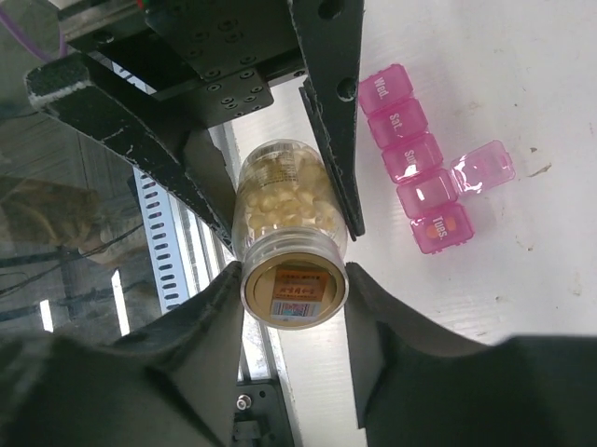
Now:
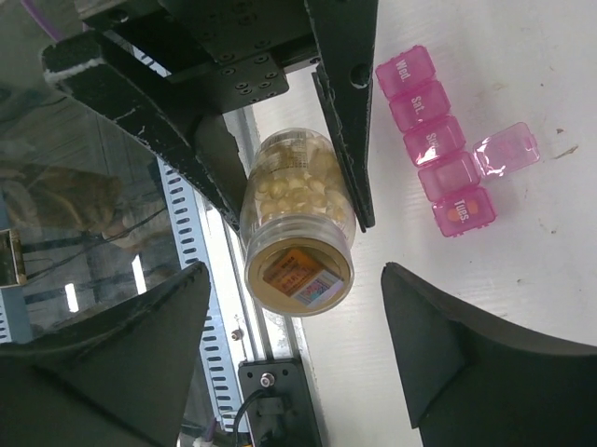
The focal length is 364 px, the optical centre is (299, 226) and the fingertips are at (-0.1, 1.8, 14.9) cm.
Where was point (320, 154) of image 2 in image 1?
[307, 164]
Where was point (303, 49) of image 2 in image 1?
[287, 63]
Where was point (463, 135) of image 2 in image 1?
[440, 152]
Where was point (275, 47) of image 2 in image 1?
[261, 62]
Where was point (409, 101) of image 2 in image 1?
[388, 118]
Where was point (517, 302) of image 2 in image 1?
[496, 319]
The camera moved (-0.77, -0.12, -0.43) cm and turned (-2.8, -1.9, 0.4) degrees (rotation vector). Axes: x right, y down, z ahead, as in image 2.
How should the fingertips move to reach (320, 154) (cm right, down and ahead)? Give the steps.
Same point in image 1: (307, 164)
Lens distortion: small
Corrected for the turn = (307, 164) rotated by (2.8, 1.9, -0.4) degrees = (319, 145)
Shift in y = 145 - 154 = -9 px, too small to triangulate
Depth by eye ~ 16.7 cm
Right of the camera = (x - centre x) * depth / focal length = (320 - 299) * 16.7 / 364 = 1.0 cm
Down from the camera = (y - centre y) * depth / focal length = (154 - 226) * 16.7 / 364 = -3.3 cm
From the fingertips = (right, down, depth) - fingertips = (1.0, -3.3, 16.7) - (-0.1, 1.8, 14.9) = (1.1, -5.1, 1.8) cm
Would closing now pinch that exact spot? no
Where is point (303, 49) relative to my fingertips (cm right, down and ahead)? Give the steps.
Same point in image 1: (287, 63)
Lens distortion: small
Corrected for the turn = (287, 63) rotated by (2.8, 1.9, -0.4) degrees = (298, 41)
Shift in y = 41 - 49 = -8 px, too small to triangulate
Depth by eye ~ 15.7 cm
Right of the camera = (x - centre x) * depth / focal length = (303 - 299) * 15.7 / 364 = 0.2 cm
Down from the camera = (y - centre y) * depth / focal length = (49 - 226) * 15.7 / 364 = -7.6 cm
From the fingertips = (right, down, depth) - fingertips = (0.2, -7.6, 15.7) - (-0.1, 1.8, 14.9) = (0.3, -9.4, 0.8) cm
Would closing now pinch that exact spot? no
